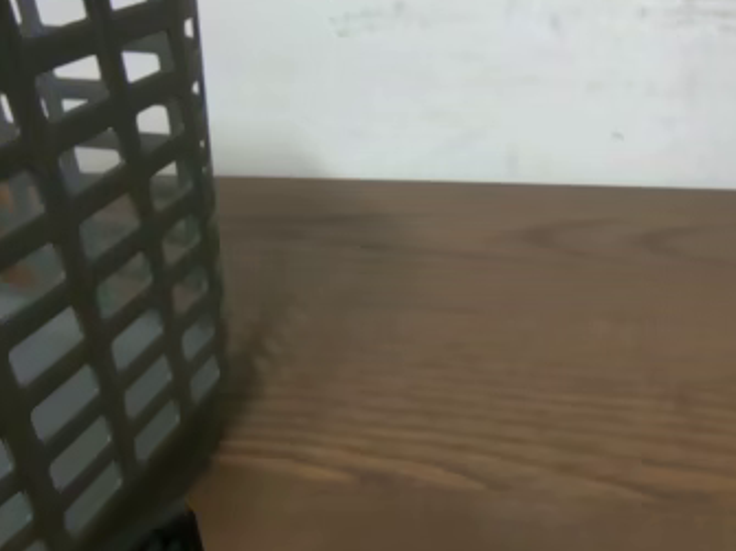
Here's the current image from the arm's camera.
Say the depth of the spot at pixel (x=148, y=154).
About 0.256 metres.

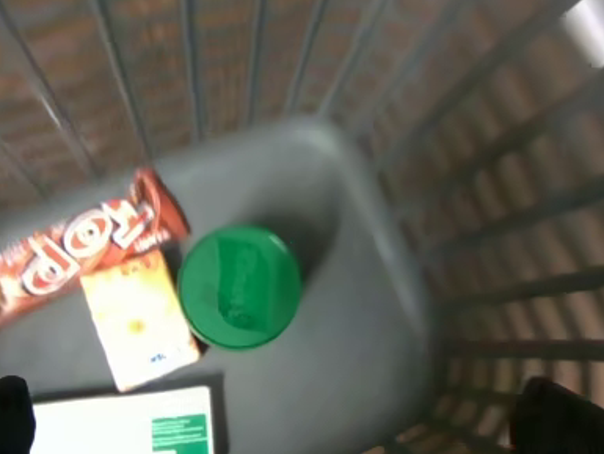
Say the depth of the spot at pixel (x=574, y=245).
About 0.238 metres.

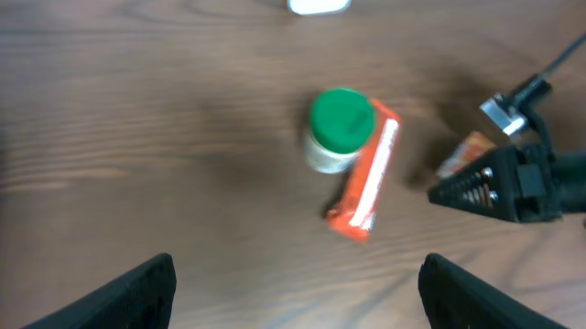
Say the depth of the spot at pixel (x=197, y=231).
About 0.316 metres.

